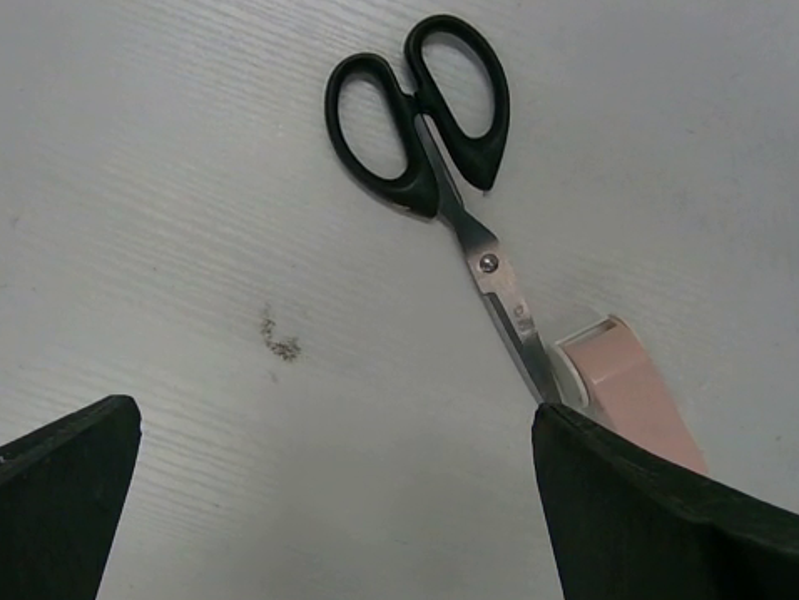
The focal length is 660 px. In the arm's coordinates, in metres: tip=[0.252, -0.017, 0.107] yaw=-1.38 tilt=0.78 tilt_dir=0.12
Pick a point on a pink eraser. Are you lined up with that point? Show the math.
Pink eraser: pixel (631, 396)
Spot straight below the gripper: (323, 357)
Error right in the picture ~ 0.102 m
Error up in the picture ~ -0.010 m
Picture right, in the arm's axes = (cos(yaw), sin(yaw)) = (cos(-1.38), sin(-1.38)) = (0.190, -0.982)
Picture up, in the arm's axes = (-sin(yaw), cos(yaw)) = (0.982, 0.190)
Move = error right * picture right + error up * picture up = 0.102 * (0.190, -0.982) + (-0.010) * (0.982, 0.190) = (0.010, -0.102) m
New position = tip + move = (0.252, -0.017) + (0.010, -0.102) = (0.262, -0.119) m
Length of the move = sqrt(0.010**2 + (-0.102)**2) = 0.102 m
Lined up (within 0.02 m)? 0.102 >= 0.02, so no
